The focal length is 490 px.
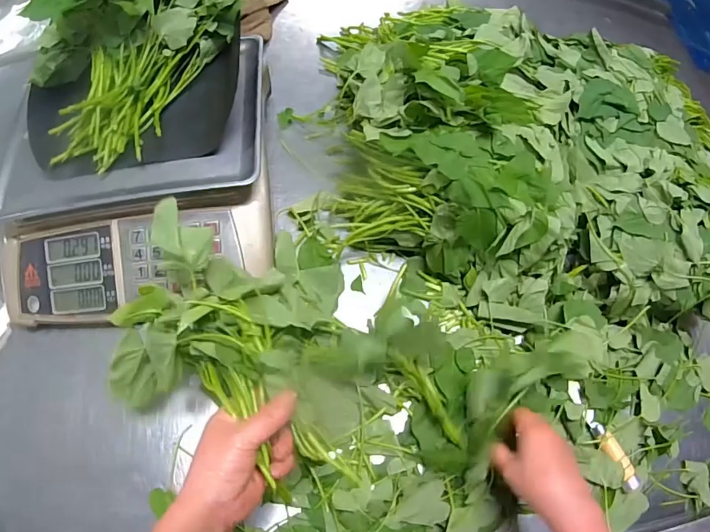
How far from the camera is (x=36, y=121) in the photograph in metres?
0.478

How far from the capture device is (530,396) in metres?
0.502

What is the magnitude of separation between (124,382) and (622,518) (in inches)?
22.67

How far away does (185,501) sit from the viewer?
304mm

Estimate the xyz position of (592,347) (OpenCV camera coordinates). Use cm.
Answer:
(26.4, 8.4, 49.7)

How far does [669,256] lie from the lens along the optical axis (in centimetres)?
48.9

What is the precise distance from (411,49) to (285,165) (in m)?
0.225

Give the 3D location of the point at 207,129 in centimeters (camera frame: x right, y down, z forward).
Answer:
(-15.8, -15.2, 50.6)

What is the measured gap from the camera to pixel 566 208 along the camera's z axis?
51.6 cm

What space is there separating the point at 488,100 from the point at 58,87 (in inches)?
19.98

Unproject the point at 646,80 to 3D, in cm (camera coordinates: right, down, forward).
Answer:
(41.4, -28.4, 58.6)

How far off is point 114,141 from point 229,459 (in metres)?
0.353

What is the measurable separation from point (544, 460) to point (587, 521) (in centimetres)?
6.8

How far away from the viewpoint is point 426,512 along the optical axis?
43.0 centimetres

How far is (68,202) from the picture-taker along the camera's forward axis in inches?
18.82

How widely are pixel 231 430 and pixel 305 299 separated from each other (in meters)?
0.211

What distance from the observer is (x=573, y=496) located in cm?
35.0

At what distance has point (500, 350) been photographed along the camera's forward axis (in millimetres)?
539
